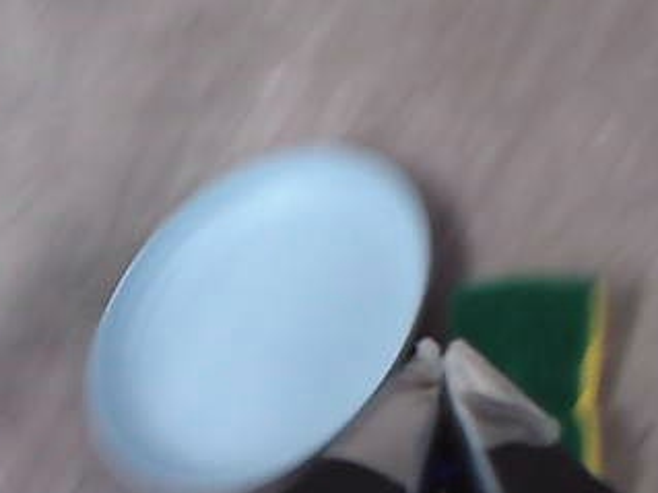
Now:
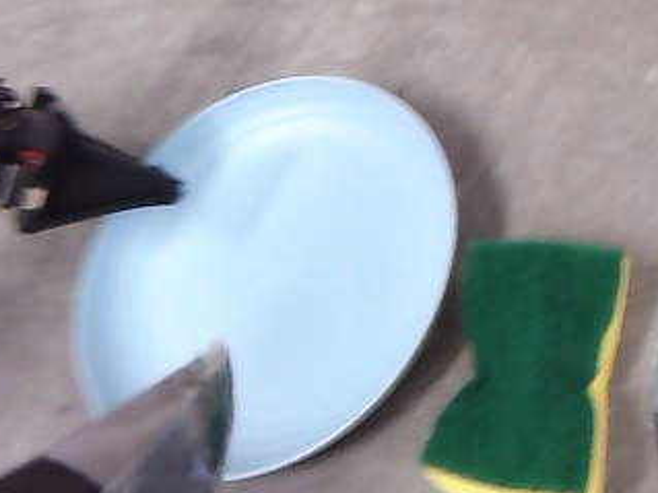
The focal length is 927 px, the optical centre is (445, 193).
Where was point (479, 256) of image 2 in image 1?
[464, 300]
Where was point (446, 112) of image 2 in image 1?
[420, 186]
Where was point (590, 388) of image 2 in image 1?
[578, 404]
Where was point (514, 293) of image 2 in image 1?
[500, 328]
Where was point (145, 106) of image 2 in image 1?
[131, 213]
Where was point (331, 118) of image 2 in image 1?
[312, 202]
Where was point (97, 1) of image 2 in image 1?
[79, 126]
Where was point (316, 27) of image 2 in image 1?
[292, 127]
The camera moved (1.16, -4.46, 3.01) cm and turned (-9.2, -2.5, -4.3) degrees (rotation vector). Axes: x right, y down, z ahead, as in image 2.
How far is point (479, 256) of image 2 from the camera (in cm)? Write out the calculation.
In image 1: (464, 300)
Lens distortion: small
Without the rotation = (464, 300) rotated by (9.2, 2.5, 4.3) degrees = (502, 153)
Disparity in y = 153 - 256 = -103 px
Pixels from centre = 153 - 193 = -40 px
Depth = (focal length · move down - pixels from centre · move ahead) / disparity = (927 · (-4.46) - (-40) · 3.01) / (-103) = (-4134.42 - (-120.4)) / (-103) = -4014.02 / (-103) = 39.0 cm
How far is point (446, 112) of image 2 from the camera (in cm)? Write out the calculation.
In image 1: (420, 186)
Lens distortion: small
Without the rotation = (420, 186) rotated by (9.2, 2.5, 4.3) degrees = (467, 35)
Disparity in y = 35 - 112 = -77 px
Pixels from centre = 35 - 193 = -158 px
Depth = (focal length · move down - pixels from centre · move ahead) / disparity = (927 · (-4.46) - (-158) · 3.01) / (-77) = (-4134.42 - (-475.58)) / (-77) = -3658.84 / (-77) = 47.5 cm
